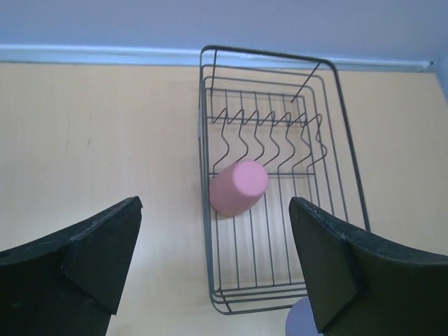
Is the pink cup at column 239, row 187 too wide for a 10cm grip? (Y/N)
N
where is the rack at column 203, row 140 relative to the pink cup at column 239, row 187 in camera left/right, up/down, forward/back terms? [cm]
5.9cm left; 7.9cm up; 13.7cm forward
